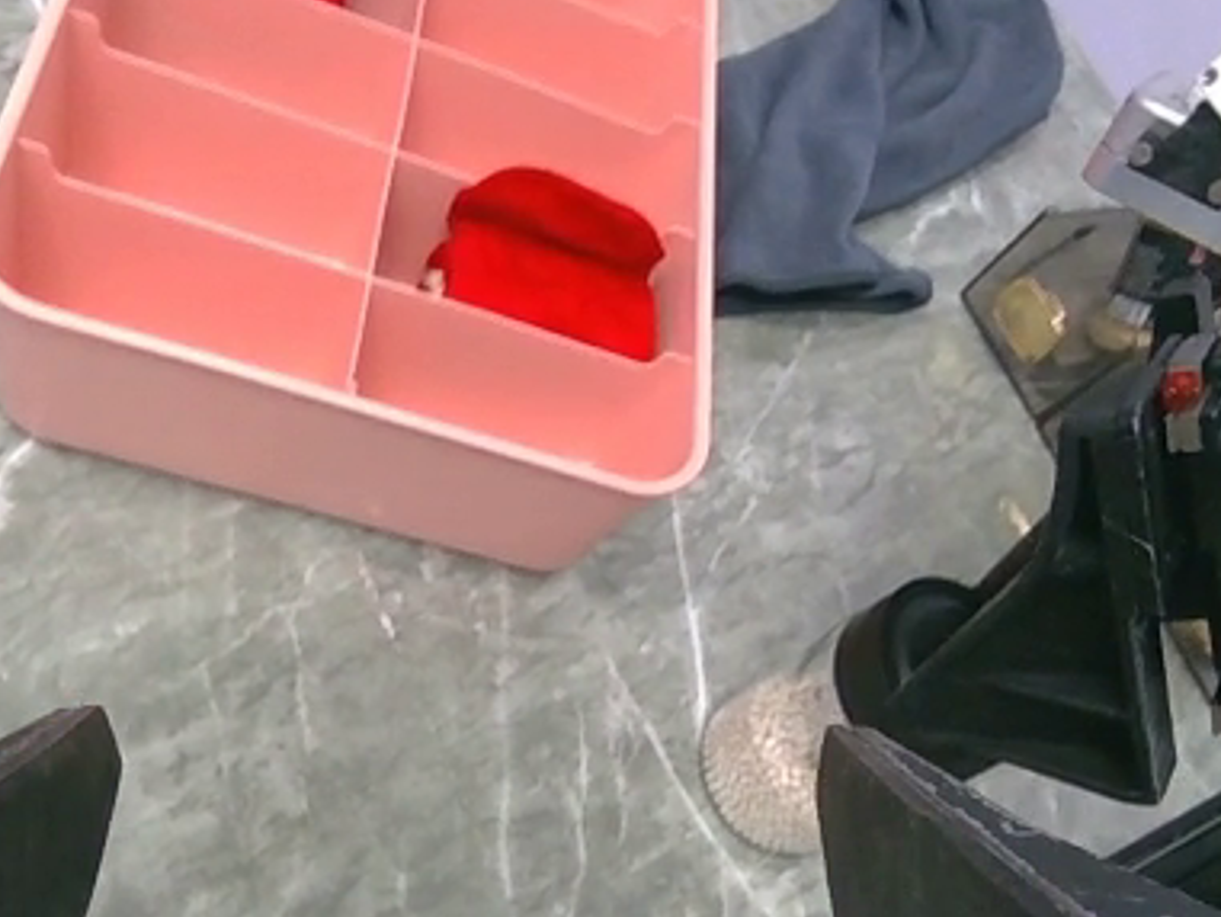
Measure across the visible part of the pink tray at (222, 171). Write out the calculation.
Physical size ≈ 23.5 cm
Edges: (22, 66), (710, 249)
Apparent size = √((710 - 22)² + (249 - 66)²) = 712 px
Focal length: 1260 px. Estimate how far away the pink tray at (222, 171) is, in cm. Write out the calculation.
Distance = focal length × physical size / apparent size = 1260 × 23.5 / 712 = 41.6 cm
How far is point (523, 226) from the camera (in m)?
0.453
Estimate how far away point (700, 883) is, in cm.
44.2
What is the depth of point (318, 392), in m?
0.369
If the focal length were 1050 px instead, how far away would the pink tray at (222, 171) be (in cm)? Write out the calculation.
Distance = focal length × physical size / apparent size = 1050 × 23.5 / 712 = 34.7 cm
